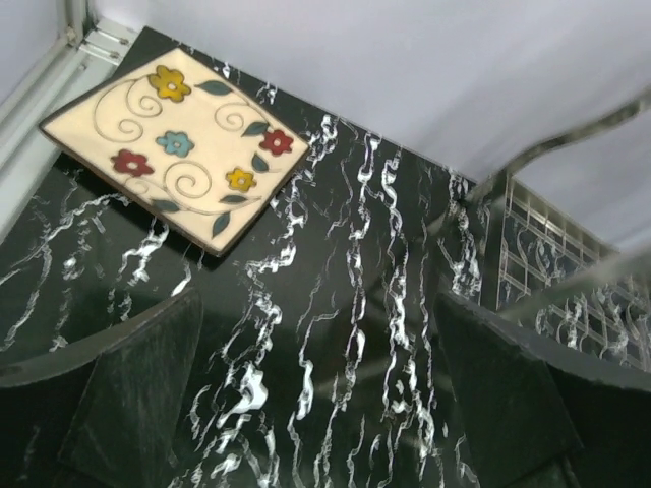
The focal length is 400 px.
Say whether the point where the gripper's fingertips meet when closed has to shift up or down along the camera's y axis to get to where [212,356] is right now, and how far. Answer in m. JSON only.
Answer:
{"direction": "down", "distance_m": 0.080}

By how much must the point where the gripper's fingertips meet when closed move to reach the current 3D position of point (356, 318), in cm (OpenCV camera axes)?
(3.5, 6.1, 29.8)

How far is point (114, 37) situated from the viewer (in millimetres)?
496

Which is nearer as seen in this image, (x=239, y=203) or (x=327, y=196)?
(x=239, y=203)

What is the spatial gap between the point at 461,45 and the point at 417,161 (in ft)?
0.612

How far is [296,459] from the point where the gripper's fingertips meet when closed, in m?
0.265

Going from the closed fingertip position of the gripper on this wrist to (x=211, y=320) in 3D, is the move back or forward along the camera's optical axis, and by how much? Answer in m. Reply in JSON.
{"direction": "forward", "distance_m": 0.225}

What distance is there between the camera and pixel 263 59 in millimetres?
538

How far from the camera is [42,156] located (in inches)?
14.92

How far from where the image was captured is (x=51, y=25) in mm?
458

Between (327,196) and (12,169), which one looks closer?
(12,169)

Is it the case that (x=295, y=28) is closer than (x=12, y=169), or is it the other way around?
(x=12, y=169)

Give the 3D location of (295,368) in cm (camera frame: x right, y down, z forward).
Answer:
(-3.1, 11.9, 39.0)

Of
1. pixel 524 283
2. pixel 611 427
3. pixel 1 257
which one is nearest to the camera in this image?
pixel 611 427

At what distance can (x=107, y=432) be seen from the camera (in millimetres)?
82

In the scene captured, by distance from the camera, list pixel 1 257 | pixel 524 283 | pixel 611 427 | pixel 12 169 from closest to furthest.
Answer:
pixel 611 427 < pixel 1 257 < pixel 12 169 < pixel 524 283

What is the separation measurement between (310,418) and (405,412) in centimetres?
11.0

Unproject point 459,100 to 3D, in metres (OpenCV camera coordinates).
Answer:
(0.187, -0.209, 0.558)

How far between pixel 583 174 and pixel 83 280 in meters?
0.718

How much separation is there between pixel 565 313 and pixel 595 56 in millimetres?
370

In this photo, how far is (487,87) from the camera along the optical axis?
0.536 metres

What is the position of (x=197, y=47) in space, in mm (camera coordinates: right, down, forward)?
(-175, -272, 532)

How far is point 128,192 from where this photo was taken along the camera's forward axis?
1.236 ft

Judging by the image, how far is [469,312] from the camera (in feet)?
0.389

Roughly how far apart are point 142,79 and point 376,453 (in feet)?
1.559

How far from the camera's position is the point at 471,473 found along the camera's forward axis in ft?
1.383

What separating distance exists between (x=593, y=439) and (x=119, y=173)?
0.414 meters
